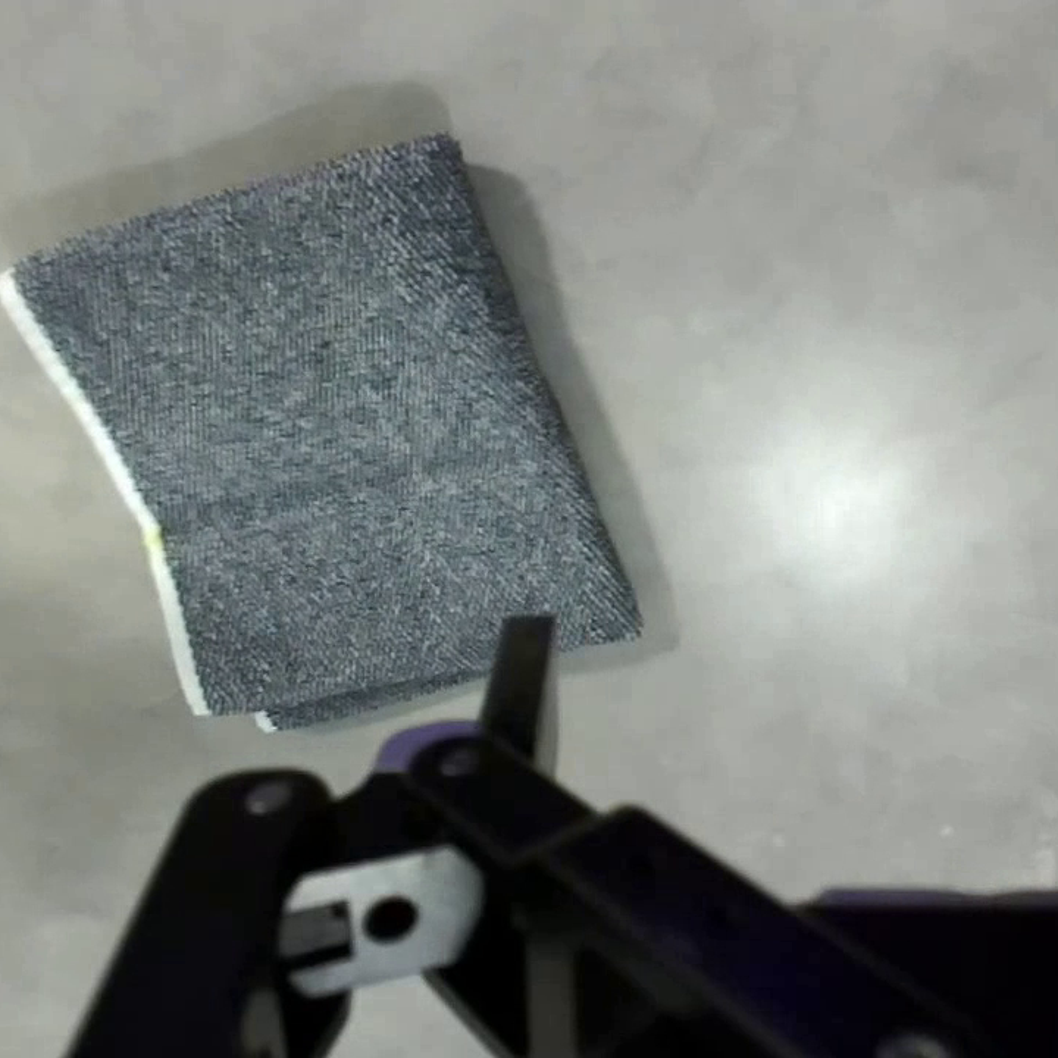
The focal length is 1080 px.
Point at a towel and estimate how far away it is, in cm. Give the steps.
Pixel: (318, 441)
Edges: (218, 193), (418, 698)
Size in pixels = √((418 - 218)² + (698 - 193)²) = 543 px
Actual size ≈ 25.3 cm
Distance = focal length × actual size / size in pixels = 1080 × 25.3 / 543 = 50.3 cm
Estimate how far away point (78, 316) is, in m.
0.451
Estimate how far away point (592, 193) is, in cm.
47.3
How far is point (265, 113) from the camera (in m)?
0.457
